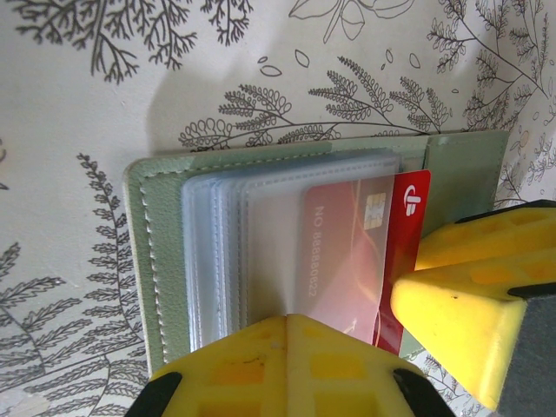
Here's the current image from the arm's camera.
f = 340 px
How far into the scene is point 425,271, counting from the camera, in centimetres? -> approx. 11.2 centimetres
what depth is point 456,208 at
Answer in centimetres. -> approx. 14.7 centimetres
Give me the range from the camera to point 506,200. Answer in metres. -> approx. 0.188 metres
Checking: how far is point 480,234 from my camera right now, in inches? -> approx. 5.0 inches
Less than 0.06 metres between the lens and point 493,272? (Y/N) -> N
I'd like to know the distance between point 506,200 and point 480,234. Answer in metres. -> approx. 0.083 metres
